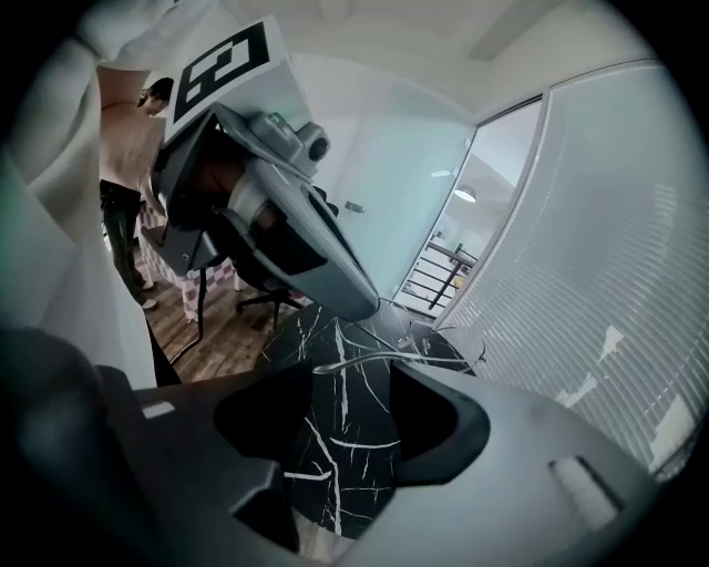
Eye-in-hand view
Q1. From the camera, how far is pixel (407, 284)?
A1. It's roughly 2.3 m from the lens.

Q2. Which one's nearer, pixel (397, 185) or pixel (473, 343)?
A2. Pixel (473, 343) is closest.

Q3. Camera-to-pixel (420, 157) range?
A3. Its depth is about 1.3 m.

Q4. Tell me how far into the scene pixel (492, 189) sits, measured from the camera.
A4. Pixel (492, 189) sits about 1.7 m away.

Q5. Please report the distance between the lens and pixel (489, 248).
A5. Approximately 0.8 m.

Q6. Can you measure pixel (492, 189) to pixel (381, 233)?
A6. roughly 1.7 m

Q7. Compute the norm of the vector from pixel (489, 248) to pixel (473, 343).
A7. Straight line: 0.5 m.

